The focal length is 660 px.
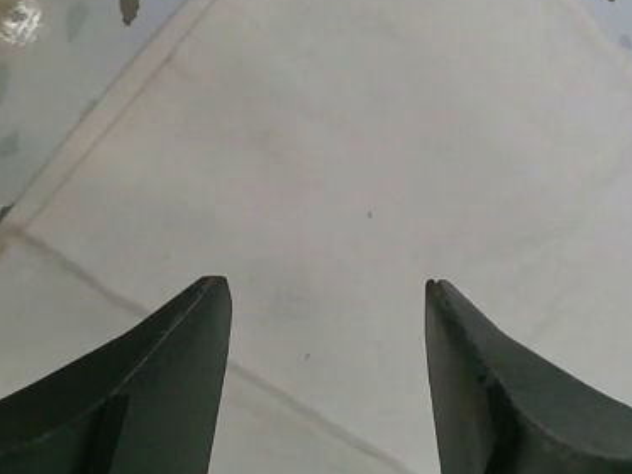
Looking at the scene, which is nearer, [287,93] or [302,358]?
[287,93]

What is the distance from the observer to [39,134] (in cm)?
23.9

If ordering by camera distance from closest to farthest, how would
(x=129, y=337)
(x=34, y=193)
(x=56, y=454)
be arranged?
(x=56, y=454) < (x=129, y=337) < (x=34, y=193)

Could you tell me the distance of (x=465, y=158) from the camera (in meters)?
0.302

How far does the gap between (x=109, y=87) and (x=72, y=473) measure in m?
0.200

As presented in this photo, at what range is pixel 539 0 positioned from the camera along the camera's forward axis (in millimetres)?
303

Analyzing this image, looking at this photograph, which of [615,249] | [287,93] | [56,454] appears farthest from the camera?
[615,249]

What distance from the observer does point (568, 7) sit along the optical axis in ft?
1.013

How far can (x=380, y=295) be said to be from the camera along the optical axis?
0.298 metres

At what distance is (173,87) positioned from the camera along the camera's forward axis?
252 millimetres

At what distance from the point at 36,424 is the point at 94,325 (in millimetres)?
190

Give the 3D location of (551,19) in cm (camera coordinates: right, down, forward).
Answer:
(11.5, -10.6, 30.7)

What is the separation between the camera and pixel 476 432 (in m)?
0.085

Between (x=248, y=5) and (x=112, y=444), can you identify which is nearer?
(x=112, y=444)

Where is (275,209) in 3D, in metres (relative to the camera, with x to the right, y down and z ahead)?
(-0.016, -0.012, 0.274)

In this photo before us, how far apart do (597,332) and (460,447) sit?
0.927 ft

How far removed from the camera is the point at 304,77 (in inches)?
10.59

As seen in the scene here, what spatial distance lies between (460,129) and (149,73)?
0.455 ft

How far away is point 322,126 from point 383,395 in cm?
12.6

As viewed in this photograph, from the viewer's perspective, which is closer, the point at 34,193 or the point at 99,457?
the point at 99,457

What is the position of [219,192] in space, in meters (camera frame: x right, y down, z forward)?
(-0.038, -0.018, 0.265)

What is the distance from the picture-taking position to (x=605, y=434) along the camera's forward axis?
2.64 inches

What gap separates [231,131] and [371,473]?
17.0cm
